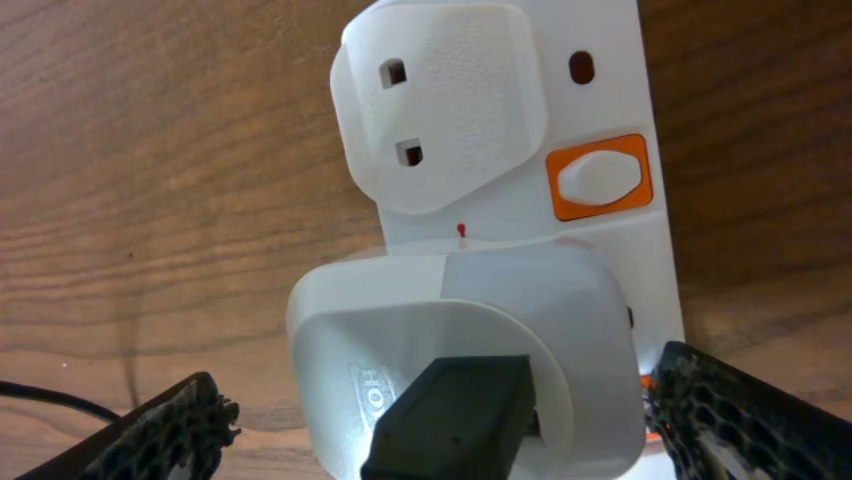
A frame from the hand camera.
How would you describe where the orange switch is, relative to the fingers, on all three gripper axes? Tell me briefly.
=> 0.037 m to the right, 0.048 m up and 0.020 m forward in the hand's frame.
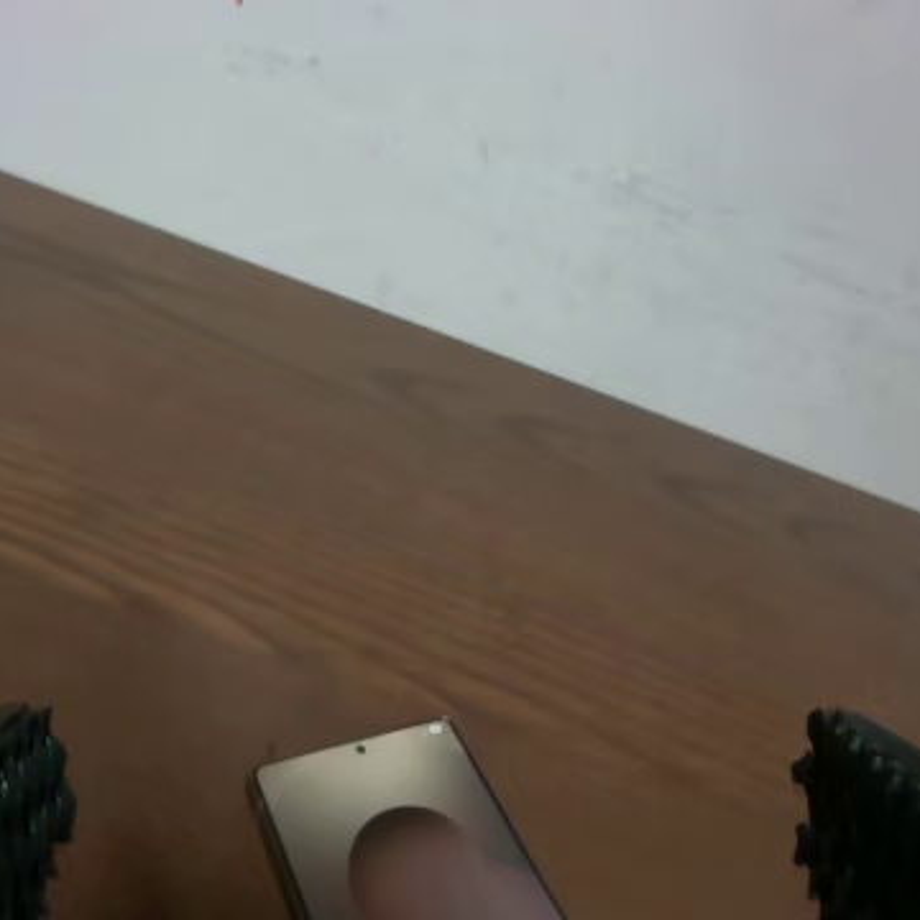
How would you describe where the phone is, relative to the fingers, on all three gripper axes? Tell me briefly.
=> 0.019 m to the left, 0.146 m down and 0.107 m forward in the hand's frame.
